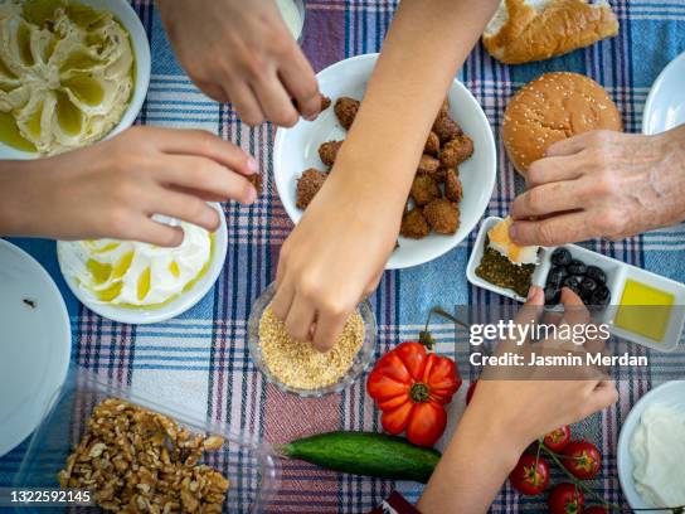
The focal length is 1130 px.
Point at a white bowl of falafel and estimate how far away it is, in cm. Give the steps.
Location: (435, 178)
Edges: (278, 130), (490, 195)
Apparent size = sqrt((490 - 278)^2 + (195 - 130)^2) = 222 px
Actual size: about 20.6 cm
Depth = focal length * actual size / apparent size = 1130 * 20.6 / 222 = 104.9 cm
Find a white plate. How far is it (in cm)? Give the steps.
Location: (326, 130)
Edges: (278, 130), (490, 190)
Apparent size = sqrt((490 - 278)^2 + (190 - 130)^2) = 220 px
Actual size: about 20.5 cm
Depth = focal length * actual size / apparent size = 1130 * 20.5 / 220 = 105.3 cm
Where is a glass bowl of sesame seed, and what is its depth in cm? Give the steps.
Location: (304, 357)
Edges: (248, 344), (373, 359)
Apparent size = sqrt((373 - 248)^2 + (359 - 344)^2) = 126 px
Actual size: about 11.7 cm
Depth = focal length * actual size / apparent size = 1130 * 11.7 / 126 = 104.9 cm
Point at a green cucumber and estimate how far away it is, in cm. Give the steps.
Location: (365, 455)
Edges: (277, 446), (437, 462)
Apparent size = sqrt((437 - 277)^2 + (462 - 446)^2) = 161 px
Actual size: about 14.8 cm
Depth = focal length * actual size / apparent size = 1130 * 14.8 / 161 = 103.9 cm
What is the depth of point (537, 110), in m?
1.061
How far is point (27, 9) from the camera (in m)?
1.023
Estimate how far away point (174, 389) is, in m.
1.085
